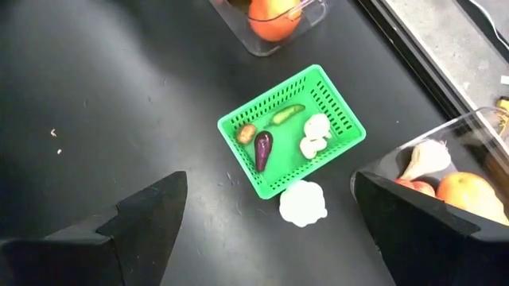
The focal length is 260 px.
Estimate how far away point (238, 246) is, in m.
0.352
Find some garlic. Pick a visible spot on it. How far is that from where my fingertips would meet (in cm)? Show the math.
Where the fingertips would meet: at (277, 186), depth ≈ 10.9 cm
Garlic: at (430, 161), depth ≈ 33.0 cm
Ahead = object depth − fingertip depth = 33.0 − 10.9 = 22.1 cm
Right of the fingertips ≈ 21.9 cm
Down from the fingertips ≈ 0.7 cm
Straight-line distance = √(ahead² + right² + down²) = √(22.1² + 21.9² + 0.7²) = 31.1 cm
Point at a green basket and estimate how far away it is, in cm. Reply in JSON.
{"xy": [308, 90], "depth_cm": 37.3}
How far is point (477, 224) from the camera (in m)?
0.063
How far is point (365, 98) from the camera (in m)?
0.386
